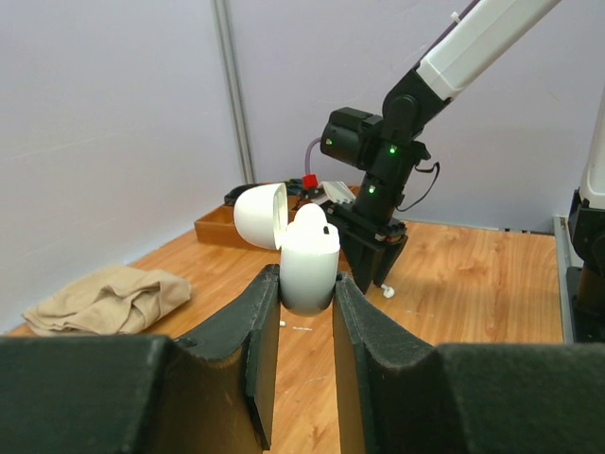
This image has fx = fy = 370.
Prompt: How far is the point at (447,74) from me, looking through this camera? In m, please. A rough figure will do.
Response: 0.40 m

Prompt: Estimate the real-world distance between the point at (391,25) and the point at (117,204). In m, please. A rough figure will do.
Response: 0.64 m

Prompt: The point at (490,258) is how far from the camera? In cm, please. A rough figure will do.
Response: 60 cm

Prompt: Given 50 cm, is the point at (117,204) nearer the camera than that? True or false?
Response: false

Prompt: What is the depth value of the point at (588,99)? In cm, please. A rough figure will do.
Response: 62 cm

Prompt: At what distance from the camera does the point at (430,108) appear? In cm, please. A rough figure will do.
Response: 42 cm

